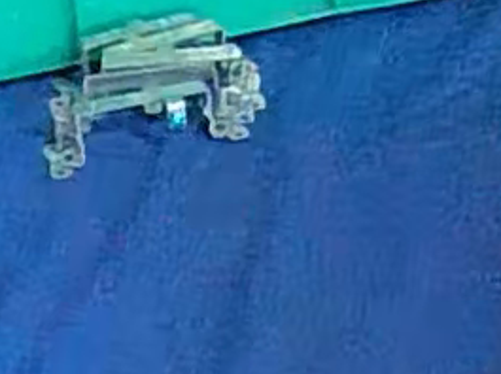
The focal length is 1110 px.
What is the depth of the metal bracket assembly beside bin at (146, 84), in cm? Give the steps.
Edge pixels: (48, 114), (257, 67)
Real span: about 11.9 cm
Apparent span = sqrt((257 - 48)^2 + (114 - 67)^2) = 214 px
Distance = focal length * real span / apparent span = 1110 * 11.9 / 214 = 61.7 cm
